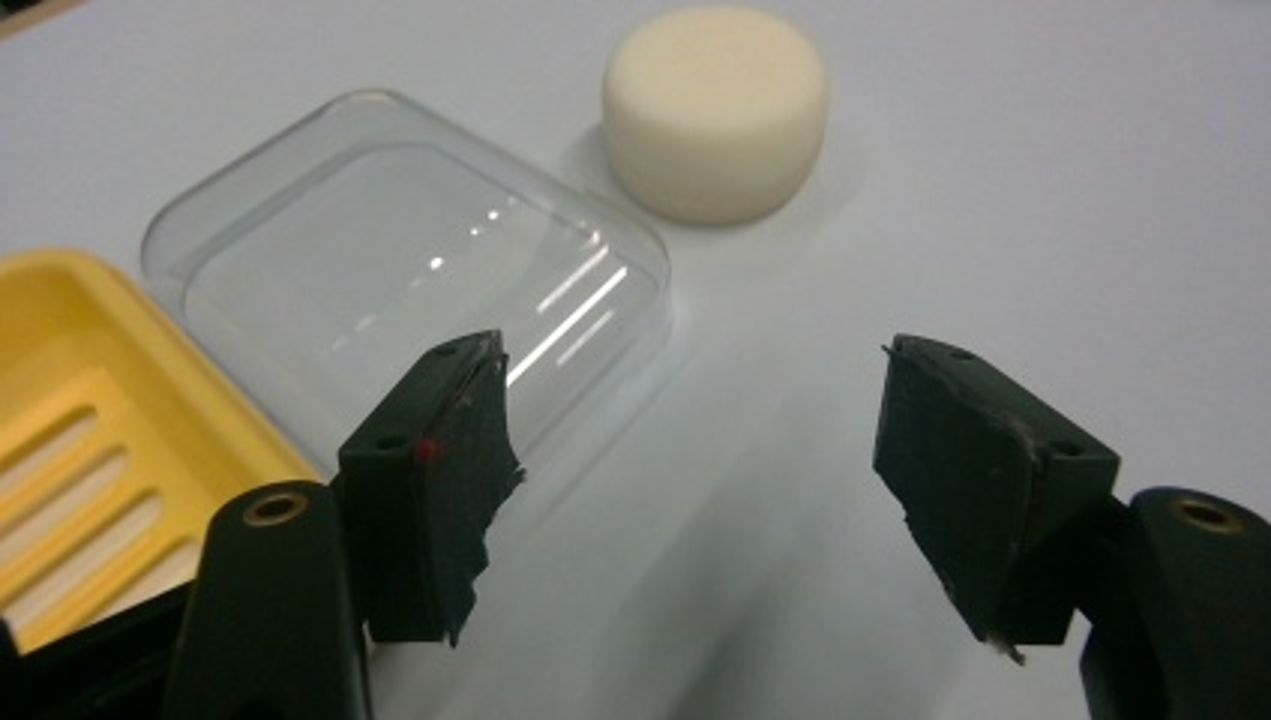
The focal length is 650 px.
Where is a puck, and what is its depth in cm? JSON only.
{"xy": [717, 106], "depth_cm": 16.7}
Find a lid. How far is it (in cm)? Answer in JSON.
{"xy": [406, 256], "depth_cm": 19.4}
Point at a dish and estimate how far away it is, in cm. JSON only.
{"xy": [91, 436], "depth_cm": 15.5}
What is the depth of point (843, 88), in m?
0.226
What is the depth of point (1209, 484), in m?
0.141
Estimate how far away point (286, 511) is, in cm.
6.9
